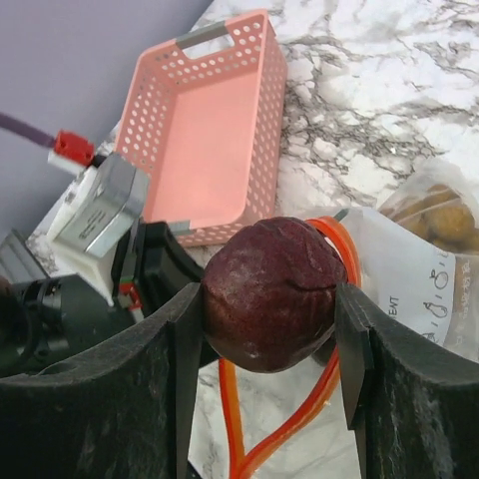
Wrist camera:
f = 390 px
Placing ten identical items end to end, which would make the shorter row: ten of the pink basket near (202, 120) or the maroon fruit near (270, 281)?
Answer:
The maroon fruit.
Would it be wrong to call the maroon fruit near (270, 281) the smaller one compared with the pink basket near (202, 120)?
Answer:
No.
